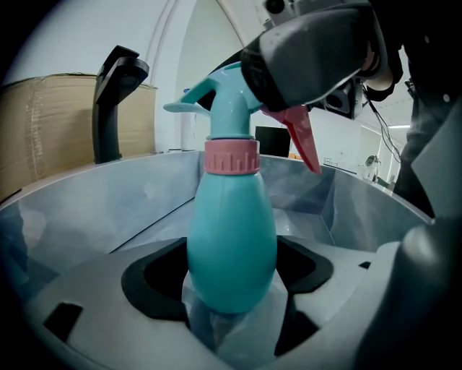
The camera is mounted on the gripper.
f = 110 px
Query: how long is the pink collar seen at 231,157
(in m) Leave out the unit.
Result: 0.037
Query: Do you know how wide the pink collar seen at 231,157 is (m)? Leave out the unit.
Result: 0.023
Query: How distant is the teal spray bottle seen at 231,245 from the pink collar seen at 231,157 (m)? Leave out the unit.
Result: 0.058
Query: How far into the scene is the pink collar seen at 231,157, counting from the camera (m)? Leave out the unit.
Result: 0.067
